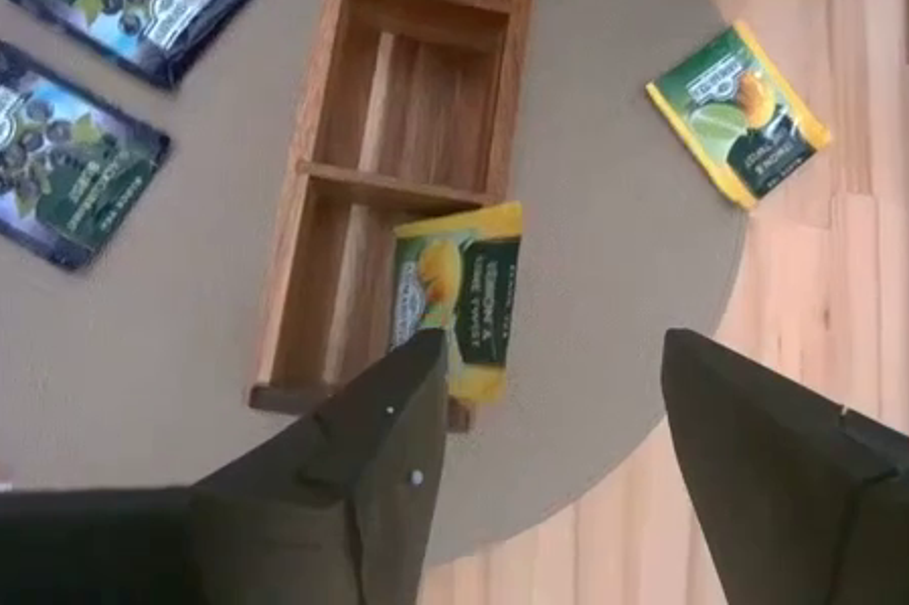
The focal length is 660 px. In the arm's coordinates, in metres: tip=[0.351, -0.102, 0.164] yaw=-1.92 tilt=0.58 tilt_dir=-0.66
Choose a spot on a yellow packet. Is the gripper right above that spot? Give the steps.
Yellow packet: pixel (460, 298)
Spot straight below the gripper: (468, 359)
Offset right in the image ≈ -0.002 m
Offset up in the image ≈ 0.021 m
Image right, in the arm's axes = (cos(yaw), sin(yaw)) = (cos(-1.92), sin(-1.92)) = (-0.342, -0.940)
Image up, in the arm's axes = (-sin(yaw), cos(yaw)) = (0.940, -0.342)
Move = offset right × image right + offset up × image up = -0.002 × (-0.342, -0.940) + 0.021 × (0.940, -0.342) = (0.020, -0.005) m
Target = tip + move = (0.351, -0.102) + (0.020, -0.005) = (0.371, -0.107) m
Length of the move = √(0.020² + (-0.005)²) = 0.021 m
Lined up (within 0.02 m)? 0.021 ≥ 0.02, so no
